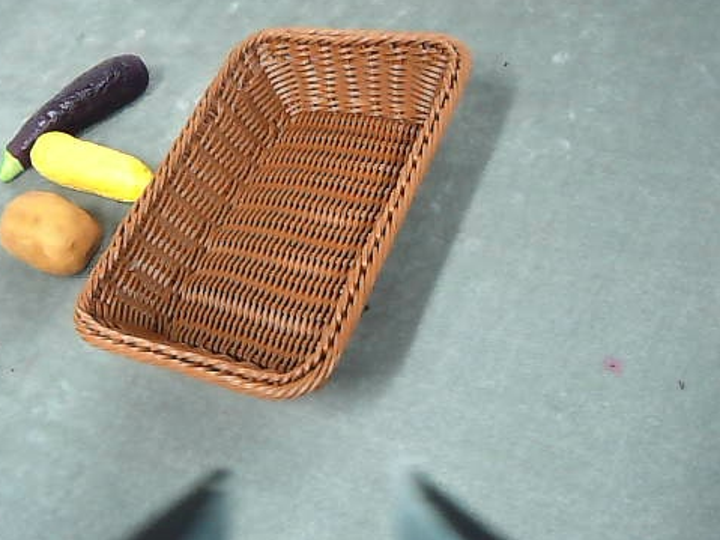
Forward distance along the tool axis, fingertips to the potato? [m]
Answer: 0.391 meters
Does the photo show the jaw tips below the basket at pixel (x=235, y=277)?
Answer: yes
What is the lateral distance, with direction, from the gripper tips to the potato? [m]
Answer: 0.206 meters to the left
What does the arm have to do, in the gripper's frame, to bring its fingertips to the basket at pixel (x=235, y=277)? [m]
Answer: 0.064 meters to the left, 0.054 meters down, 0.356 meters forward
